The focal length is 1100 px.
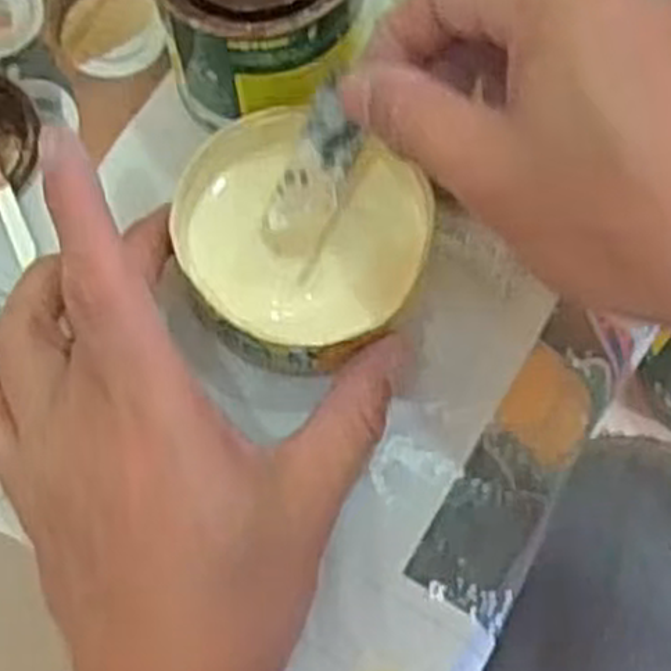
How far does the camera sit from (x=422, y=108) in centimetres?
30.1

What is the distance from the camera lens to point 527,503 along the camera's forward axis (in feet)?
1.21

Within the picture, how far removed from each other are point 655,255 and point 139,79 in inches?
9.13

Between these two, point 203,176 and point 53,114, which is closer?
point 203,176

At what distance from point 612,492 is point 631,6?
293 mm

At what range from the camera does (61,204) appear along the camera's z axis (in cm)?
31.1

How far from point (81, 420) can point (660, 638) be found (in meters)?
0.28

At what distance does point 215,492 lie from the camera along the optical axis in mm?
312

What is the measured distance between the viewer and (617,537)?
19.74 inches

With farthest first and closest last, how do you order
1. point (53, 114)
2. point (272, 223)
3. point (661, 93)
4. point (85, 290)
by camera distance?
point (53, 114), point (272, 223), point (85, 290), point (661, 93)

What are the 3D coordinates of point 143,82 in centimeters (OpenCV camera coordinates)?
(-7.3, -9.7, 41.7)

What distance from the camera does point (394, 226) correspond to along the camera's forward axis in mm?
382

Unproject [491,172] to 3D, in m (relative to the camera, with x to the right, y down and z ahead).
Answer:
(0.041, -0.043, 0.288)

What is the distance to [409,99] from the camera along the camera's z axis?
305 millimetres

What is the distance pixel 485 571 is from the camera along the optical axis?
0.36 m

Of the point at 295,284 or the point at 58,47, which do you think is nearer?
the point at 295,284

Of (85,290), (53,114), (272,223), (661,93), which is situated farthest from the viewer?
(53,114)

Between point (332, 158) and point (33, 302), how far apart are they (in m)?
0.10

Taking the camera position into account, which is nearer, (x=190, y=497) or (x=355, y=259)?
(x=190, y=497)

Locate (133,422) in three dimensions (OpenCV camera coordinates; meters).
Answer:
(-0.057, 0.025, 0.312)

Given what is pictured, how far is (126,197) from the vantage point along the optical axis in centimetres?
40.1

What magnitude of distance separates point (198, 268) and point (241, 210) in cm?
2.4

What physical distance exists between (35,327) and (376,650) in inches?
5.86
